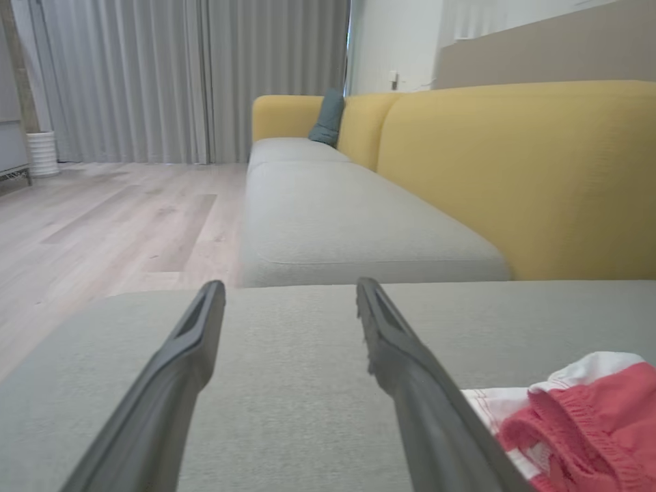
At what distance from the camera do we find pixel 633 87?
62.6 centimetres

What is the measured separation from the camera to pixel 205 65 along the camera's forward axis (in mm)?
3288

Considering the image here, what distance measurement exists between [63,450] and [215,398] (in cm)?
11.6

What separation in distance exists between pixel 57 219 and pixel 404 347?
222.0 cm

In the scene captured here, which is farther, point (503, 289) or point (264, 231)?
point (264, 231)

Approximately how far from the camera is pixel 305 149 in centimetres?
203.1

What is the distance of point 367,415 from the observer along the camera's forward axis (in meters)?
0.27

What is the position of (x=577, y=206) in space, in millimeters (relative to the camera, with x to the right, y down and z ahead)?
(454, -71, 657)

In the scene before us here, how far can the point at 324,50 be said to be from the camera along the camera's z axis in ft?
11.42

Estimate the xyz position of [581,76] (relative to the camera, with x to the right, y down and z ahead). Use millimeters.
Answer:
(703, -470, 997)

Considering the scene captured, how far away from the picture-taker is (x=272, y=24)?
329.7 centimetres

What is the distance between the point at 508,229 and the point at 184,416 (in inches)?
33.62

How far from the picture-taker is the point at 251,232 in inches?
29.96

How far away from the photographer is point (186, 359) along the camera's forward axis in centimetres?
6.9

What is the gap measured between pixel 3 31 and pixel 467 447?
383.6 cm

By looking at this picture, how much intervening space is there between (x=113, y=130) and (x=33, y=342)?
3.24 m

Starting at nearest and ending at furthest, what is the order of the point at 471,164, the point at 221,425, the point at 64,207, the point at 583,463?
the point at 583,463
the point at 221,425
the point at 471,164
the point at 64,207

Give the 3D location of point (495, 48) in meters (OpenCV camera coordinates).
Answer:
(0.636, -0.755, 1.362)

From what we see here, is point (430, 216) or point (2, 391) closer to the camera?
point (2, 391)

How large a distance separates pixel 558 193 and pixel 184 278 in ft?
3.69

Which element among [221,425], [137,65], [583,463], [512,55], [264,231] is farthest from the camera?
[137,65]

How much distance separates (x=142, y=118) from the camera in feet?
10.87

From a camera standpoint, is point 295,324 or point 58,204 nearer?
point 295,324
